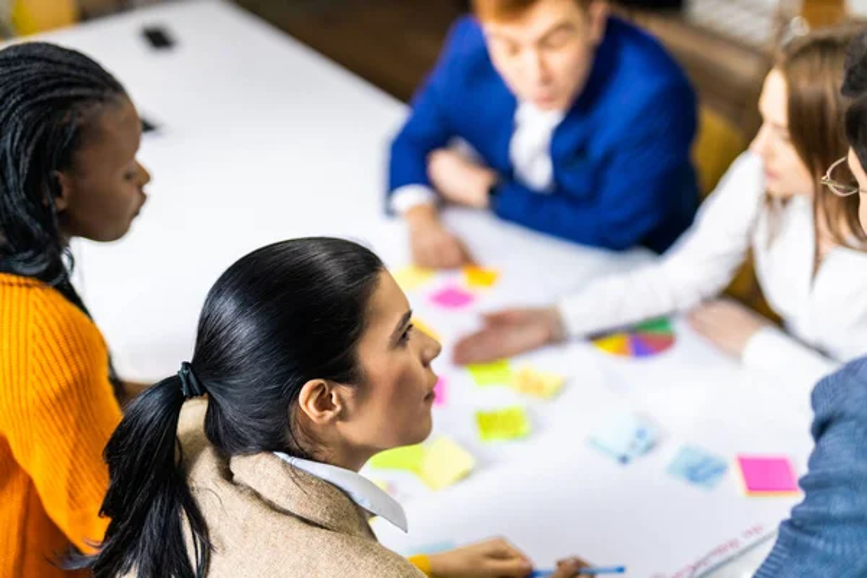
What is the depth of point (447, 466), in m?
1.350
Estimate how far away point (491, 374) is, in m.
1.524
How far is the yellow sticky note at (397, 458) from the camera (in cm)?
136.1
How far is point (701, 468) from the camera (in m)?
1.345
